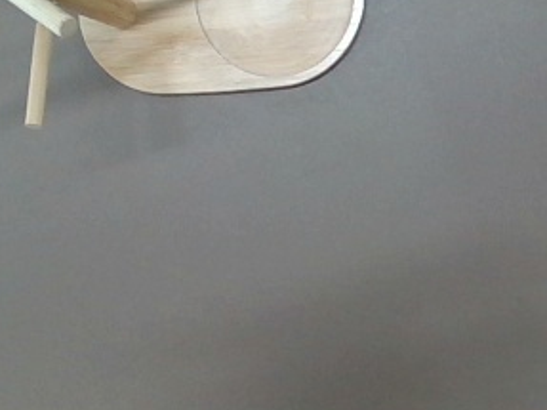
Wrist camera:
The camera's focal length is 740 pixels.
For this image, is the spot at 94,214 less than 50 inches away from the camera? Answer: Yes.
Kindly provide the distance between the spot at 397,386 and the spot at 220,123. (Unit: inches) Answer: Approximately 9.8 inches.
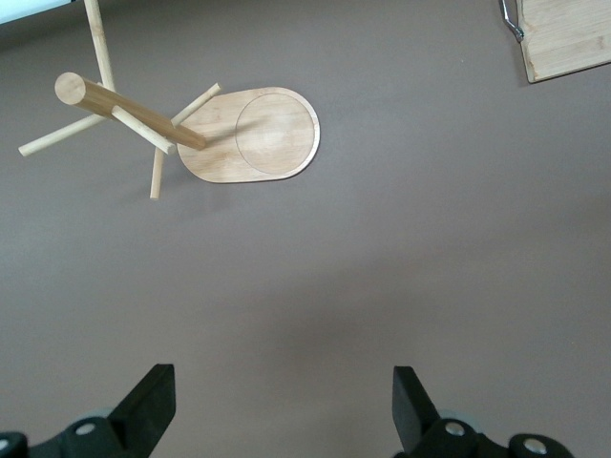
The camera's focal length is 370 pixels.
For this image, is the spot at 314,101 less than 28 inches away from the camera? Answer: Yes.
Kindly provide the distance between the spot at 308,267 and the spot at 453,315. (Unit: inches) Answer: Approximately 9.3 inches.
